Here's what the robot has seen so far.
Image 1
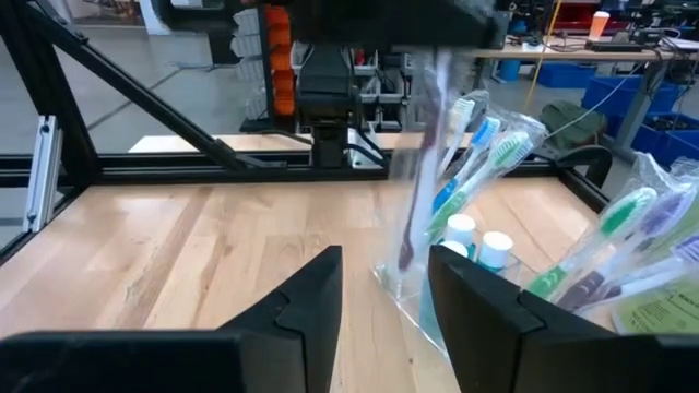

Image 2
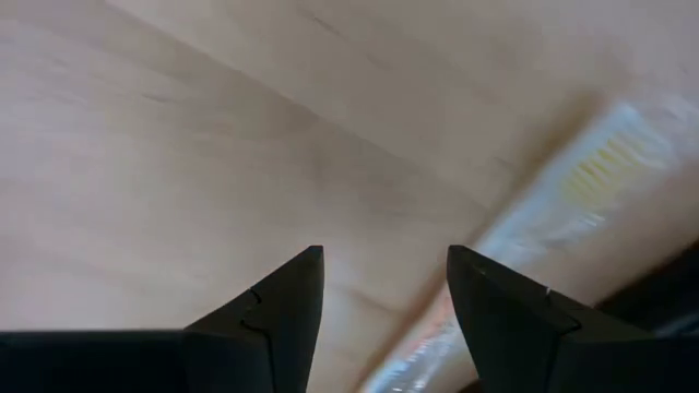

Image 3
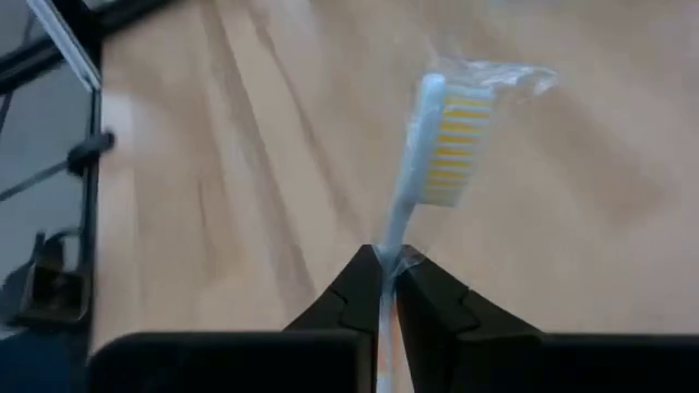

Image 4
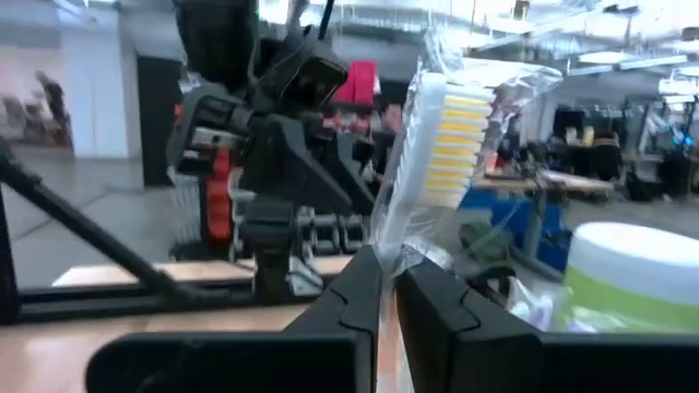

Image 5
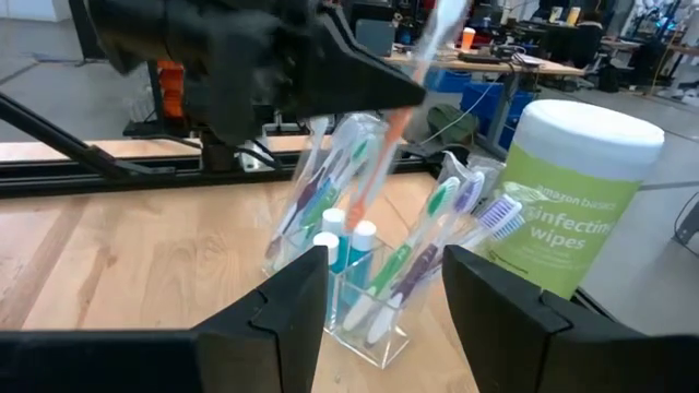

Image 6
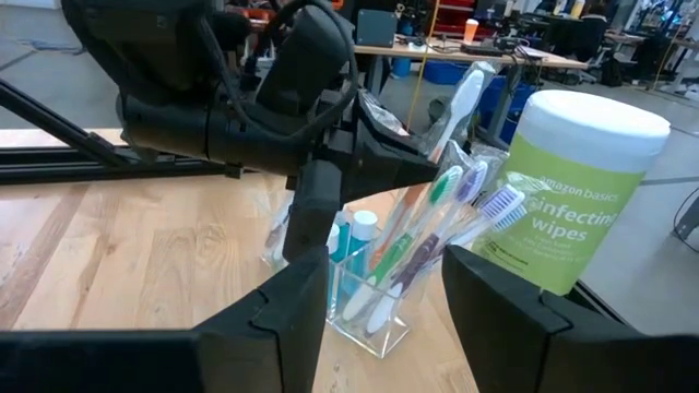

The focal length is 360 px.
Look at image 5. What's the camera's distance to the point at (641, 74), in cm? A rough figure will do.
Approx. 512 cm
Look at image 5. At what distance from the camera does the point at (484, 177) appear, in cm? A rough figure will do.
Approx. 23 cm
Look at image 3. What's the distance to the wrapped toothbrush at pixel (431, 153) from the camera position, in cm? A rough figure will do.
Approx. 8 cm
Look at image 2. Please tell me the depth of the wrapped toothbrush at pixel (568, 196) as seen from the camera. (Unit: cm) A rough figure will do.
Approx. 12 cm
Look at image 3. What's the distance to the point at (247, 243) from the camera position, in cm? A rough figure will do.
Approx. 28 cm
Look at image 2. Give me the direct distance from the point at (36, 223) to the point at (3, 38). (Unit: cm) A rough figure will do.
Approx. 7 cm
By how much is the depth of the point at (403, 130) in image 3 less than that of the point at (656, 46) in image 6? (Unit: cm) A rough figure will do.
462 cm
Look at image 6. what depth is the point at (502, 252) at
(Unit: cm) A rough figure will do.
Approx. 34 cm
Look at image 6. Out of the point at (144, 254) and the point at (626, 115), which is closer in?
The point at (626, 115)
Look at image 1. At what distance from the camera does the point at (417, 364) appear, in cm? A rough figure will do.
Approx. 29 cm
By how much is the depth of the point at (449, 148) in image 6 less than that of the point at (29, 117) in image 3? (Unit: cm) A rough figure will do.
26 cm
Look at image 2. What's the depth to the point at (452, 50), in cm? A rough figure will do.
Approx. 9 cm
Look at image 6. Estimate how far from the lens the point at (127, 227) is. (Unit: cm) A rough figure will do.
Approx. 42 cm
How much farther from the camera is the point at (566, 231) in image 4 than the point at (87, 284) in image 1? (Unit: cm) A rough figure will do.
280 cm
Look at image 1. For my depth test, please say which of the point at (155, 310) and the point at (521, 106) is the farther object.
The point at (521, 106)
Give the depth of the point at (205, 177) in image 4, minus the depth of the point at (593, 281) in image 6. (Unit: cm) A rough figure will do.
-152 cm
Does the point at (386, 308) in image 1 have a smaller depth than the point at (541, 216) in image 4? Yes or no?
Yes
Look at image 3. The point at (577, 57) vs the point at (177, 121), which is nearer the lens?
The point at (577, 57)
